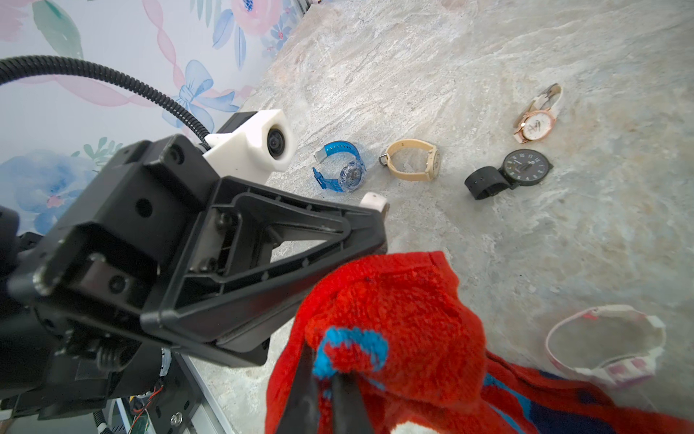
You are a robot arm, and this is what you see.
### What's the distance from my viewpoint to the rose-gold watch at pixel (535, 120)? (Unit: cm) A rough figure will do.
26 cm from the camera.

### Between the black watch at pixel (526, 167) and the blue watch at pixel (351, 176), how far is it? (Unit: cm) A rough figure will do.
19 cm

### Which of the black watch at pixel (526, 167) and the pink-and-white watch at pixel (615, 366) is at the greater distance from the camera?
The black watch lies farther out.

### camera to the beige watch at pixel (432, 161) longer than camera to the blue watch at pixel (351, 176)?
no

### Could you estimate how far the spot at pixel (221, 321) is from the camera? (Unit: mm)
The camera is 85 mm from the spot at pixel (221, 321).

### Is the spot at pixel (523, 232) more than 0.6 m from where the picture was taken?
no

